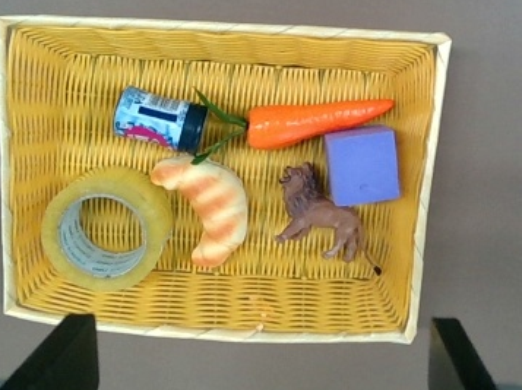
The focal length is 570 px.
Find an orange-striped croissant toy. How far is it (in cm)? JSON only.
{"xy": [212, 205], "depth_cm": 53.4}
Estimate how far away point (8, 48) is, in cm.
47.2
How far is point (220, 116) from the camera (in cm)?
53.8
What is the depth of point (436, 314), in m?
0.589
